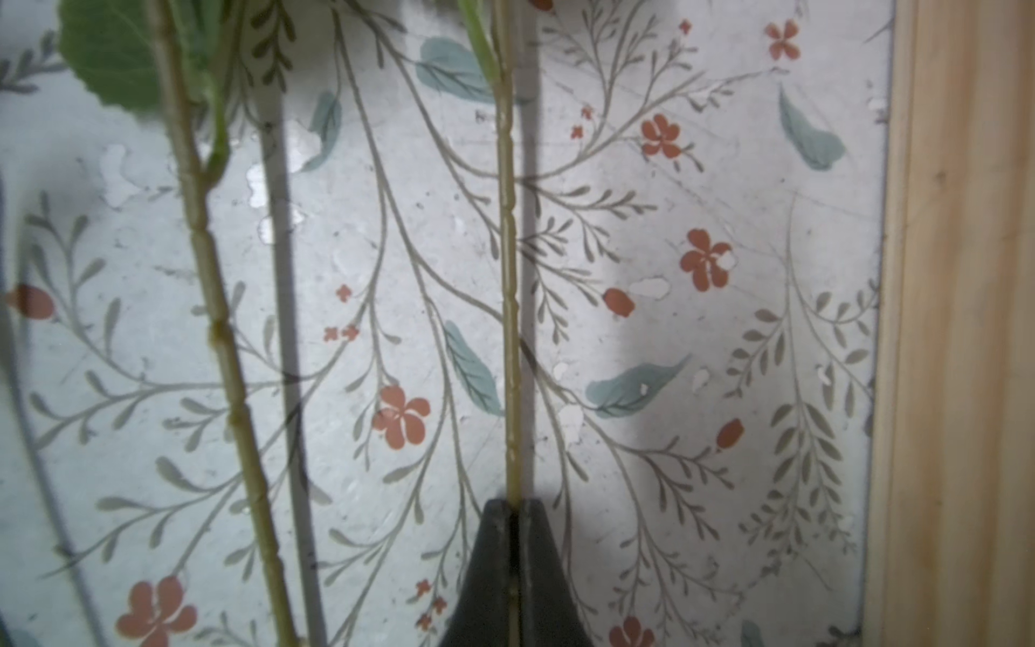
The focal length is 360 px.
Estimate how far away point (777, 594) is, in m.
0.108
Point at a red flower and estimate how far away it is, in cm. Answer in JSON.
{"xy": [397, 416], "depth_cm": 9.7}
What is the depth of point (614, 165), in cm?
10.5
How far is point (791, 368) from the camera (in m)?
0.110
